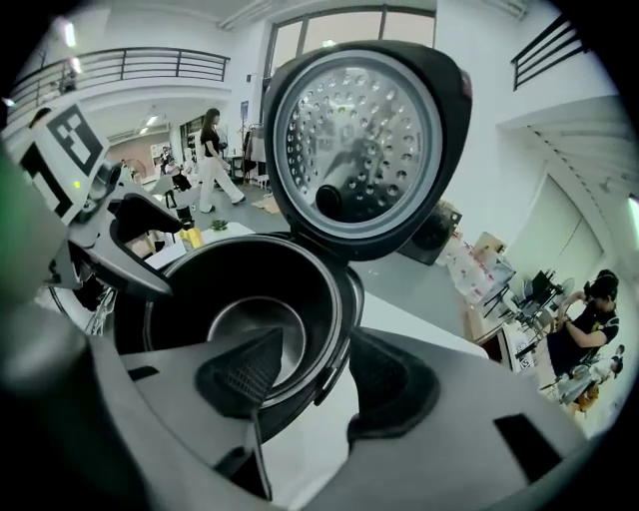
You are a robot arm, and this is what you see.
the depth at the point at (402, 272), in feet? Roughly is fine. 6 feet
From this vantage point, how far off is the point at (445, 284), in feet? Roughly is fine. 5 feet
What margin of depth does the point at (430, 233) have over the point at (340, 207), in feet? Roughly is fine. 5 feet
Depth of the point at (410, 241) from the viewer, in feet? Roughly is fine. 6 feet
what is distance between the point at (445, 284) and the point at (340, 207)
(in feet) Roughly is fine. 8 feet
